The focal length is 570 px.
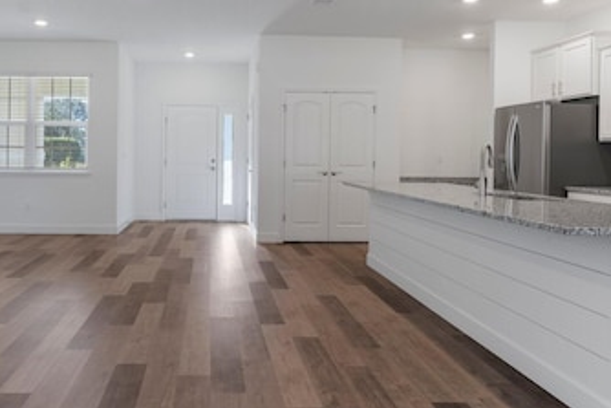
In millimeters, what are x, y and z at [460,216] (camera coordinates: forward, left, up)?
(4101, -1016, -73)

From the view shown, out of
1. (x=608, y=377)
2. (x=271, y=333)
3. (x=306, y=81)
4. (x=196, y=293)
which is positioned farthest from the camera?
(x=306, y=81)

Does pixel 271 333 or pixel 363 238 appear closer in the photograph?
pixel 271 333

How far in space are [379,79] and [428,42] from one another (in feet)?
3.07

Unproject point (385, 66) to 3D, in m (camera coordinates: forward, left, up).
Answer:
(7.66, -1.01, 1.82)

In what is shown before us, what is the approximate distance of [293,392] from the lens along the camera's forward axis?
2.86 meters

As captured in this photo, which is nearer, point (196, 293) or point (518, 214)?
point (518, 214)

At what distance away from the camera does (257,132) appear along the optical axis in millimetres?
7512

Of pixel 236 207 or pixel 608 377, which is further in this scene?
pixel 236 207

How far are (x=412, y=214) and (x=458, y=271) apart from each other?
36.5 inches

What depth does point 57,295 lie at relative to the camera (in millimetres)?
4422

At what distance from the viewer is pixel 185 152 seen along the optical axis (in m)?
9.54

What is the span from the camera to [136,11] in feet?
19.5

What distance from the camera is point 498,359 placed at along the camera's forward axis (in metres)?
3.56

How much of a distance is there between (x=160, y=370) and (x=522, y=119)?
15.1 ft

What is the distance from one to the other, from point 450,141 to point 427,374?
5.67 m

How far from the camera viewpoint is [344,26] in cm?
689

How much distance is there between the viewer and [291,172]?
7.56 meters

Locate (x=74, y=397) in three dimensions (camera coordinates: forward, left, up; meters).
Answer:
(2.64, 1.09, -0.91)

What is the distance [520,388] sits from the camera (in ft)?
10.3

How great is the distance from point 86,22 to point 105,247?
274 centimetres

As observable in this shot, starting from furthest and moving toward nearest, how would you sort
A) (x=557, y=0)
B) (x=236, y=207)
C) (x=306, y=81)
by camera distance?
(x=236, y=207) → (x=306, y=81) → (x=557, y=0)

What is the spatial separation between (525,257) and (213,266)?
336cm
